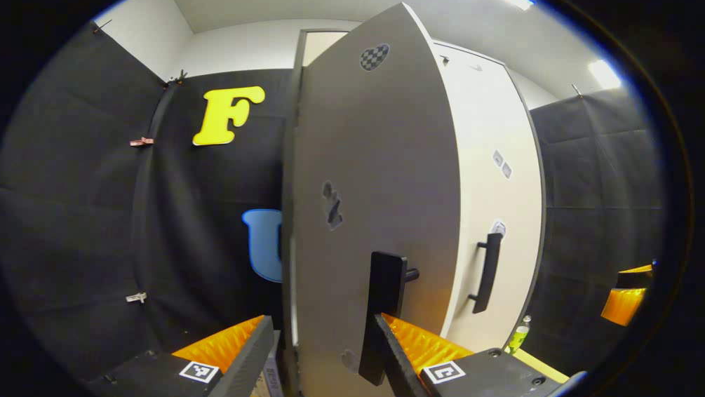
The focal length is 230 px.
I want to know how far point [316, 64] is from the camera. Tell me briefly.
35.1 cm from the camera.
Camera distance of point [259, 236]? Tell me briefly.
Depth: 80.3 cm.
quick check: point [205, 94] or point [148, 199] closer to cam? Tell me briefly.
point [148, 199]
